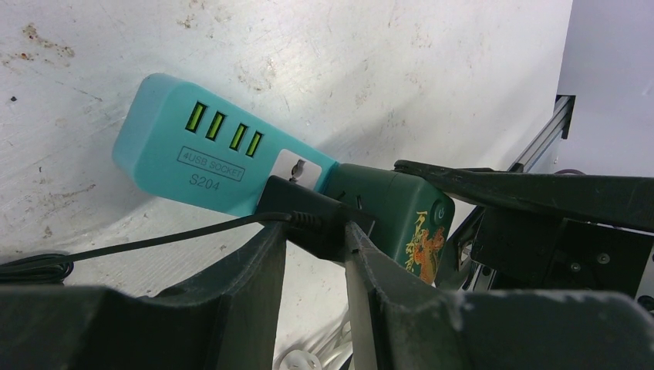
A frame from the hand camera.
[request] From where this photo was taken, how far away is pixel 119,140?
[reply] 5.4 inches
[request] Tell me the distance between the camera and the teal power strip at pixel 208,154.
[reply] 5.7 inches
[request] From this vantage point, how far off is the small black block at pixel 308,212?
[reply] 6.2 inches
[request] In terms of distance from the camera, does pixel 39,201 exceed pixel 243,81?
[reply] No
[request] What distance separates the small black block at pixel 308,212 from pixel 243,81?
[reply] 3.2 inches
